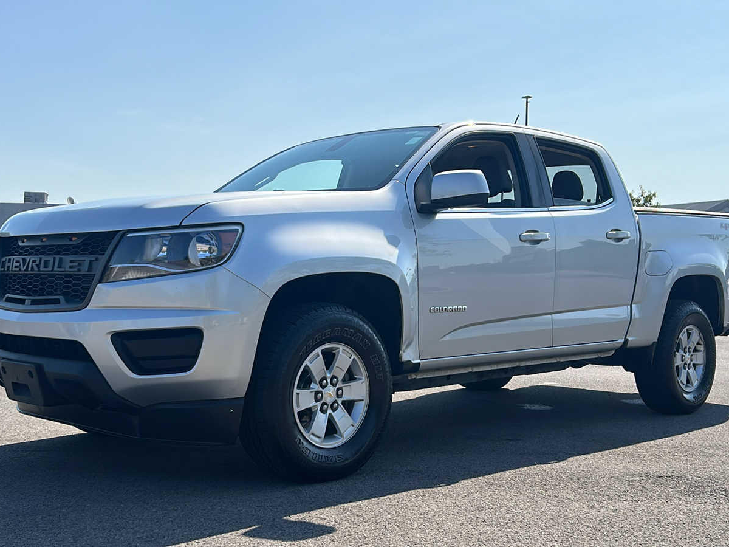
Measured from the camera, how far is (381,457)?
5150mm

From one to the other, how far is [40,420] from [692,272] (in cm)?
521

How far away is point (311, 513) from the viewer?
3.88 m

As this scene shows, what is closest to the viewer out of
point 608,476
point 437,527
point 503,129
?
point 437,527

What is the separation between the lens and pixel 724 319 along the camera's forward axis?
7.30 meters

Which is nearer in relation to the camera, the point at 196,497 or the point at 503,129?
the point at 196,497

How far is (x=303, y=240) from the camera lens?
4.35 m

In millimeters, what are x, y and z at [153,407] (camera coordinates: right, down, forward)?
(-998, 633, 3997)

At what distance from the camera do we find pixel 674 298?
7.09m

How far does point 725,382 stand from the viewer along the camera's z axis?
8.73 metres

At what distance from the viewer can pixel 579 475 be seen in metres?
4.72

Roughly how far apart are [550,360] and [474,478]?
4.78ft

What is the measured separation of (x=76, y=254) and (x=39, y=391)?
2.26 ft

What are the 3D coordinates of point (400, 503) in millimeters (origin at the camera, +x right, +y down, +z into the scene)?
(175, 1112, 4104)

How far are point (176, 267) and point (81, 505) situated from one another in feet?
3.97

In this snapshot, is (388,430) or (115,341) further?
(388,430)

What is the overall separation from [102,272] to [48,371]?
1.76 ft

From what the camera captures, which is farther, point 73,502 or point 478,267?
point 478,267

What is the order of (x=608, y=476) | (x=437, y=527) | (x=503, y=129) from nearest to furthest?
(x=437, y=527) < (x=608, y=476) < (x=503, y=129)

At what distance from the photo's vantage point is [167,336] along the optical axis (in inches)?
156

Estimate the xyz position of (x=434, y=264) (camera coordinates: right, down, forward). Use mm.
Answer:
(406, -51, 4915)

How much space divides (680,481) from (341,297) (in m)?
2.11

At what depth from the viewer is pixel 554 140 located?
20.5ft
